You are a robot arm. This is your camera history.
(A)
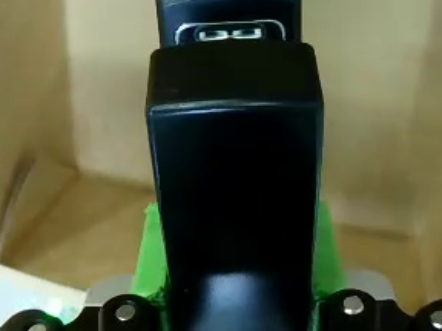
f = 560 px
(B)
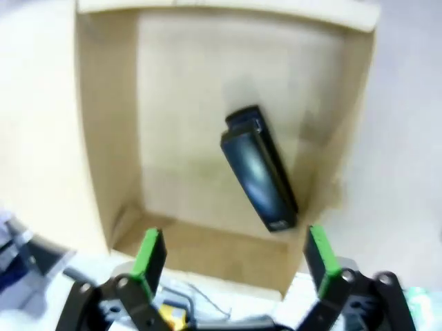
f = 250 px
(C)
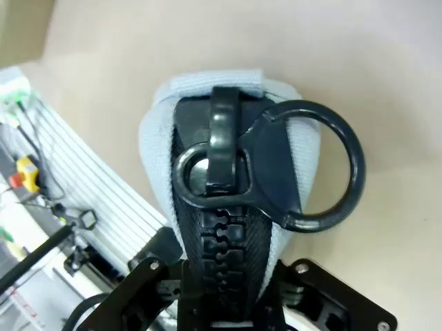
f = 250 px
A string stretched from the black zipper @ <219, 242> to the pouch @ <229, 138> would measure 3.4cm.
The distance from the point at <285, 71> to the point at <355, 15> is 5.8cm.
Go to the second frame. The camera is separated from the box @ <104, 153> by 20.7cm.
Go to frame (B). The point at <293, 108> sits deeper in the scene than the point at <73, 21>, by 8.3cm.
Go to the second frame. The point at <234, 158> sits 18.7cm from the camera.
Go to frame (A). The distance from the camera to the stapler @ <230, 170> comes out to 9.6cm.
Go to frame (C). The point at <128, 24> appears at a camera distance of 16.7cm.
